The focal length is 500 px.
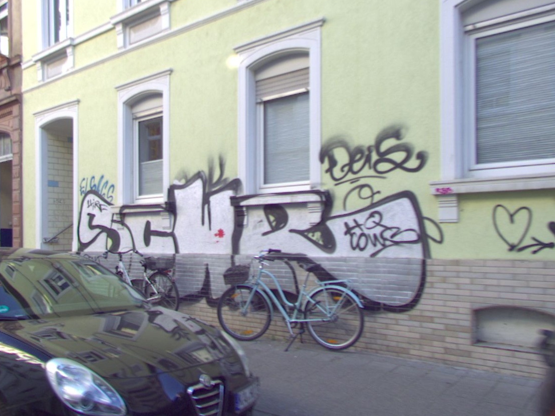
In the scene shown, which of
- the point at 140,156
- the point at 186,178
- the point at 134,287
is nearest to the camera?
the point at 134,287

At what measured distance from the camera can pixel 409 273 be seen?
5518mm

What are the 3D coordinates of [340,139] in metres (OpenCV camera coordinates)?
(0.73, -0.79, 6.06)

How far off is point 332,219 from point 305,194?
45 cm

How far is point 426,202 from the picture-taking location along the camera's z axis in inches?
216

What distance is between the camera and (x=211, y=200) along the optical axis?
7.20 meters

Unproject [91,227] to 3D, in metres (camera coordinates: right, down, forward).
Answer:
(-3.44, 0.35, 8.86)

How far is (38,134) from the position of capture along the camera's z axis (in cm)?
996

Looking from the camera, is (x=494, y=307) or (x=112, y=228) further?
(x=112, y=228)

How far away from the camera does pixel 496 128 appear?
18.0 feet

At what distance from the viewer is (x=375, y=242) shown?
229 inches

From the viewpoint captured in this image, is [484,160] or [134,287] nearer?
[134,287]

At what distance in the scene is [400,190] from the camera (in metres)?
5.67

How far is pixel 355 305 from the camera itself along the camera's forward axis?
577 centimetres

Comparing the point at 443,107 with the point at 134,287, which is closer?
the point at 134,287

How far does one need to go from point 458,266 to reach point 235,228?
9.75 ft

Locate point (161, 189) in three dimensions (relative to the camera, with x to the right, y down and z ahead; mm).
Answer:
(-1976, -301, 8324)

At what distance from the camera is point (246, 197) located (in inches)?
266

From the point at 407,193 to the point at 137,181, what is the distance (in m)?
4.80

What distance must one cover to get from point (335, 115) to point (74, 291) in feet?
11.8

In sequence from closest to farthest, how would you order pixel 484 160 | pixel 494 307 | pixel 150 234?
pixel 494 307 < pixel 484 160 < pixel 150 234

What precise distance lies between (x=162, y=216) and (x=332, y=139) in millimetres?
3077

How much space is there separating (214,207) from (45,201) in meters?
4.91
